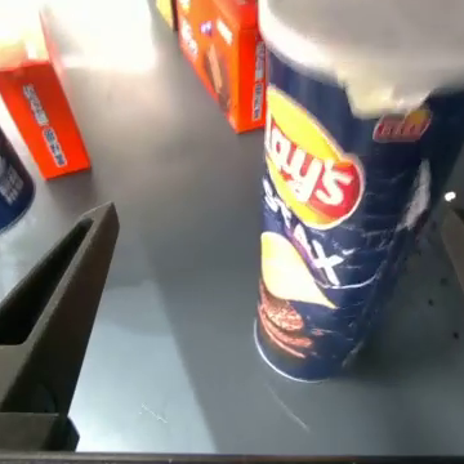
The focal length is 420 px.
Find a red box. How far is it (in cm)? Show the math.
Pixel: (25, 63)
Opposite edges: (13, 40), (72, 171)
Apparent size = √((72 − 13)² + (171 − 40)²) = 144 px
True size ≈ 10.6 cm
Depth = focal length × true size ÷ apparent size = 420 × 10.6 ÷ 144 = 30.9 cm
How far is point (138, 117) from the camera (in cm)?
41.1
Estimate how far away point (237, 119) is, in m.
0.387
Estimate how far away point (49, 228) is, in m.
0.327
